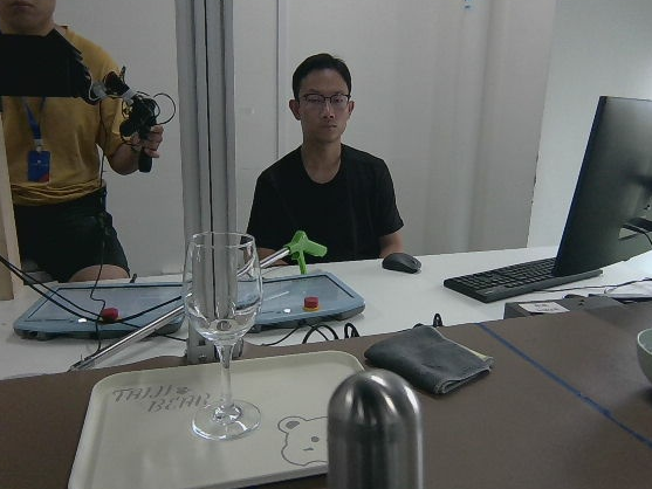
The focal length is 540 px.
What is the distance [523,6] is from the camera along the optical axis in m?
2.277

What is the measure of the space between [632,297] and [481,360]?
25.15 inches

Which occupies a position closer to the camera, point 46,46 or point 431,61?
point 46,46

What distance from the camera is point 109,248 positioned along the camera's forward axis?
148.2cm

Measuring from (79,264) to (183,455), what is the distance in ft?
3.499

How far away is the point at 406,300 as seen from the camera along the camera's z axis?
122.4cm

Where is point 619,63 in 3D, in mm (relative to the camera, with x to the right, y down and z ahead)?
(1262, -777, 2311)

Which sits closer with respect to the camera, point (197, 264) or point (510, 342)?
point (197, 264)

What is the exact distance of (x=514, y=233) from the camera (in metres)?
2.459

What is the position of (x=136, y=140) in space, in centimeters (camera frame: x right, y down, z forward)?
(-47.3, -25.9, 137.3)

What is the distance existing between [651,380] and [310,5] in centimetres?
233.4

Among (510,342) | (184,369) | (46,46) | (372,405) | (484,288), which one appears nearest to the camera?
(372,405)

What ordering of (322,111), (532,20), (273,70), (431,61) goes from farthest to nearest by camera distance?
(431,61) → (273,70) → (532,20) → (322,111)

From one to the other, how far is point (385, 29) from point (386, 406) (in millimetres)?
2770

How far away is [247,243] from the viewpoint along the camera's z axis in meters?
0.528

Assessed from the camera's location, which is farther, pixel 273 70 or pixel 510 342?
pixel 273 70

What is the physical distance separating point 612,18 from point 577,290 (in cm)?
152.2

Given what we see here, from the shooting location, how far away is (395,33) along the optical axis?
2.686 metres

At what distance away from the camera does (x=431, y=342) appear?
734 millimetres

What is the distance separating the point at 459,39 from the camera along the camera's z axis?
2597 millimetres

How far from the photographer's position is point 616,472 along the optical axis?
498 millimetres

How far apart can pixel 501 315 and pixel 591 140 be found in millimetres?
422

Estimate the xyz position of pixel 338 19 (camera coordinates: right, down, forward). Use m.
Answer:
(0.061, -1.069, 2.588)
